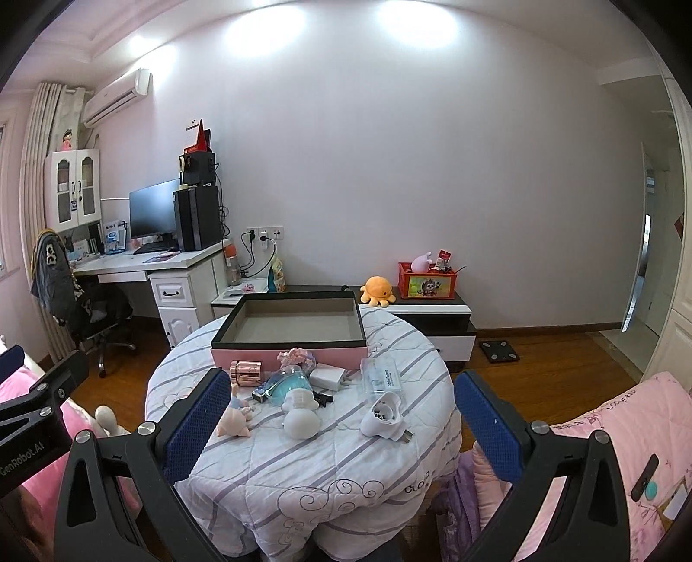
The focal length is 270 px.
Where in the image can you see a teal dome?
[289,382]

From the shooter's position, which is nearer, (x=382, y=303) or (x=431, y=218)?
(x=382, y=303)

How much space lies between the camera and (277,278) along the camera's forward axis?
5.158 feet

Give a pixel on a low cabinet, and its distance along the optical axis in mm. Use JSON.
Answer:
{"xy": [432, 311], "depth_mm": 1367}

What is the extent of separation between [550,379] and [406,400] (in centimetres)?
161.0

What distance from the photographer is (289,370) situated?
16.41 inches

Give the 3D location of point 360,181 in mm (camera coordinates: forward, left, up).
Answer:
(1503, -118, 692)

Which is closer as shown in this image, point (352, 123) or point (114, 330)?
point (352, 123)

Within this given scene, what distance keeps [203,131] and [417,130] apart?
4.262 ft

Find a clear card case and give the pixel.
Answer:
(383, 374)

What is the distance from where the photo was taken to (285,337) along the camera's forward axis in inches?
22.07

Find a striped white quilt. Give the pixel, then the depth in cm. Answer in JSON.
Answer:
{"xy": [302, 466], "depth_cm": 27.5}

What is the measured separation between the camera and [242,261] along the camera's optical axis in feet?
5.602

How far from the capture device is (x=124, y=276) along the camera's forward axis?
121.4 centimetres

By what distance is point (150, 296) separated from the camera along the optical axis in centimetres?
188.3

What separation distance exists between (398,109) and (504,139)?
0.755m

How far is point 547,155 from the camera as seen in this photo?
1300 millimetres

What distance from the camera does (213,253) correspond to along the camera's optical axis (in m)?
1.462

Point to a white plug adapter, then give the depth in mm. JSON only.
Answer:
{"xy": [383, 417], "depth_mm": 323}

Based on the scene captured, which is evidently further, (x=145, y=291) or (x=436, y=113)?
(x=145, y=291)

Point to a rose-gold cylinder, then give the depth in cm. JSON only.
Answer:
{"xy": [246, 371], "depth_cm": 40.3}

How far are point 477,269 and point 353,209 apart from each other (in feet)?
3.053

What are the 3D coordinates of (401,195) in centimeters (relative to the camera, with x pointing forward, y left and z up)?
(151.9, -37.0, 61.9)
